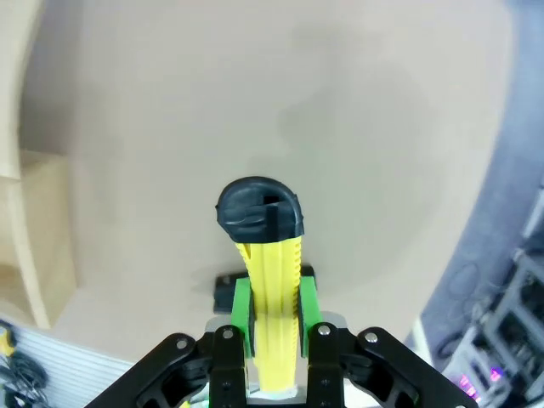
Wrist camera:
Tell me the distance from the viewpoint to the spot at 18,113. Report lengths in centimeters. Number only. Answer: 17.8
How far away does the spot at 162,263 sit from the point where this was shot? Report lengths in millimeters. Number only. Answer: 334
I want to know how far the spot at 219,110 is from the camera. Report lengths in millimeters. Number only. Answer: 272
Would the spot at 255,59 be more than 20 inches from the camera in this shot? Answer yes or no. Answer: no
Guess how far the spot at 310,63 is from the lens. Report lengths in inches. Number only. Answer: 10.2
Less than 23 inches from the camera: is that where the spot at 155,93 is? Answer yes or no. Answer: yes
